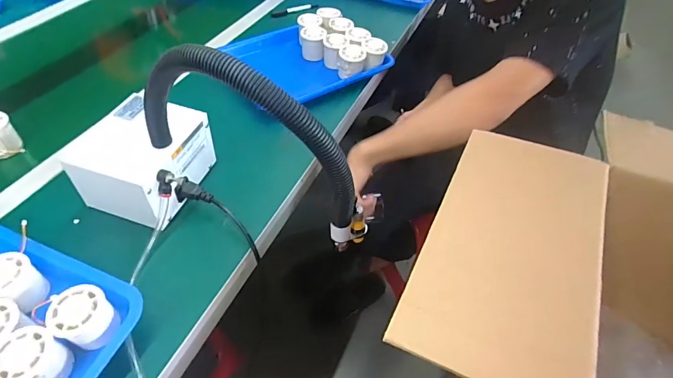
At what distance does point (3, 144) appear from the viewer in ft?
2.124

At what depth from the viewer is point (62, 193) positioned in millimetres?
611

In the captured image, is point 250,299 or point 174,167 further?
point 250,299

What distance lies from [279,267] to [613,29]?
3.211 ft

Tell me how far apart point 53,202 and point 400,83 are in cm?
116.4

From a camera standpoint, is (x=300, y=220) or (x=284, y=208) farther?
(x=300, y=220)

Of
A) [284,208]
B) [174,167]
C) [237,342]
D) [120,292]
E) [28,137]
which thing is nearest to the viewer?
[120,292]

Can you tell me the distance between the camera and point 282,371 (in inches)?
44.88

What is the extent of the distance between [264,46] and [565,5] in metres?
0.619

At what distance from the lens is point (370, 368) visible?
115.2 centimetres

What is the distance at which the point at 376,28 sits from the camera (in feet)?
3.575

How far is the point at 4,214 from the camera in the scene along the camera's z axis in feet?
1.901

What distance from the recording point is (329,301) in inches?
47.47

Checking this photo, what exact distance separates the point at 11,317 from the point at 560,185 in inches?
25.87

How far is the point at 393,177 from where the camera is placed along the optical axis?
3.775 ft

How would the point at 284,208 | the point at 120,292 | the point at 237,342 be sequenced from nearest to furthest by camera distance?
the point at 120,292 → the point at 284,208 → the point at 237,342

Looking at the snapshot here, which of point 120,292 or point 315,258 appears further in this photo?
point 315,258

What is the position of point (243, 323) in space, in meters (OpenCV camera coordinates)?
(-0.267, 0.386, 1.152)

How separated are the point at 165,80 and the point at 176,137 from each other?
0.356ft

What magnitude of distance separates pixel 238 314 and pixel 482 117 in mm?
876

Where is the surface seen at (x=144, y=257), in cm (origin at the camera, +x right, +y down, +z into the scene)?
(-26.0, 9.3, 54.5)

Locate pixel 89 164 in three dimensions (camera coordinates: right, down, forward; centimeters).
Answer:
(-33.3, -3.3, 54.1)

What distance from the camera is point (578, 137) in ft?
2.874
